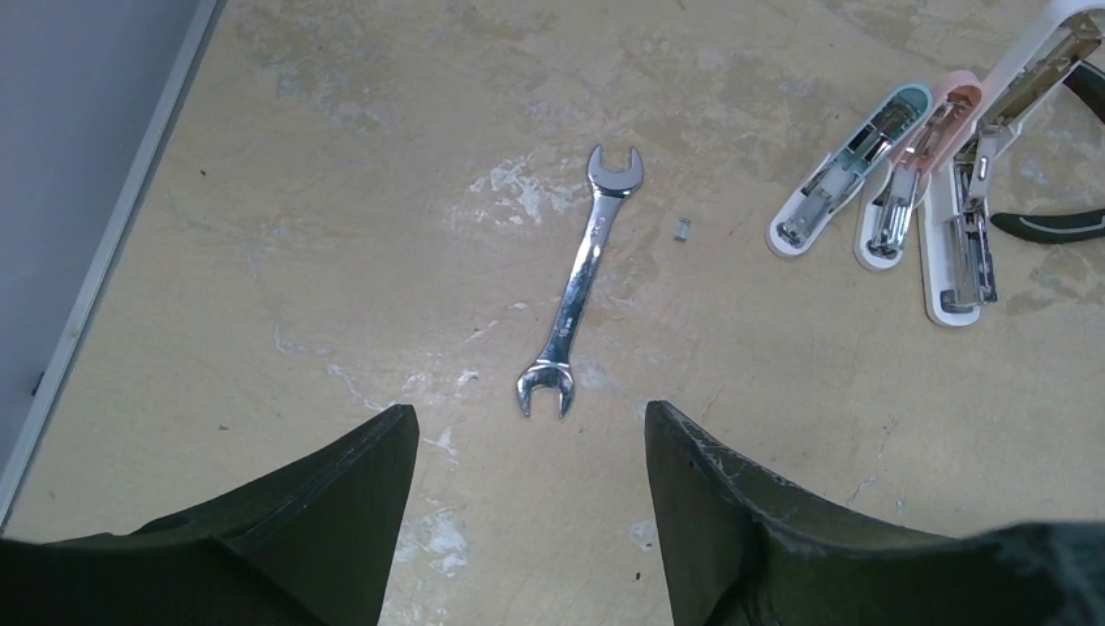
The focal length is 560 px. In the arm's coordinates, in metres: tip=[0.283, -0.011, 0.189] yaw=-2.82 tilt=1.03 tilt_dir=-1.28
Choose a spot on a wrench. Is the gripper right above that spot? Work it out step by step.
Wrench: at (611, 183)
Spot straight below the gripper: (532, 423)
Error right in the picture ≈ 0.047 m
Error up in the picture ≈ 0.144 m
Picture right, in the arm's axes = (cos(yaw), sin(yaw)) = (cos(-2.82), sin(-2.82)) = (-0.949, -0.316)
Picture up, in the arm's axes = (-sin(yaw), cos(yaw)) = (0.316, -0.949)
Move = error right × picture right + error up × picture up = 0.047 × (-0.949, -0.316) + 0.144 × (0.316, -0.949) = (0.001, -0.152) m
New position = tip + move = (0.283, -0.011) + (0.001, -0.152) = (0.284, -0.163) m
Distance to move = √(0.001² + (-0.152)²) = 0.152 m
Lined up (within 0.02 m)? 0.152 ≥ 0.02, so no
